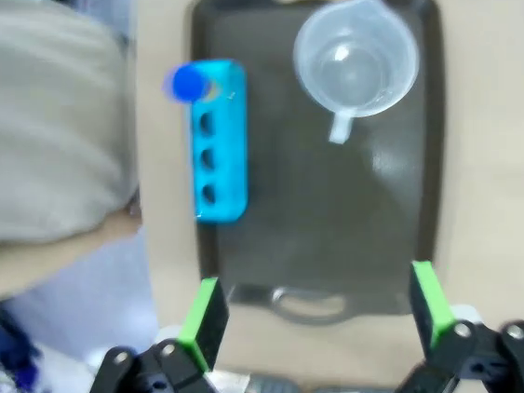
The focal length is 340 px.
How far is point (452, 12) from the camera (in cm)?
33.2
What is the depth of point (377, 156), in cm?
37.7
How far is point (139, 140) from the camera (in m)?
0.421
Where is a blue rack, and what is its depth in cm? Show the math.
Position in the image: (218, 143)
Edge pixels: (205, 61), (214, 223)
Size in pixels = sqrt((214 - 205)^2 + (223 - 61)^2) = 162 px
Physical size ≈ 17.8 cm
Depth = focal length * physical size / size in pixels = 340 * 17.8 / 162 = 37.4 cm
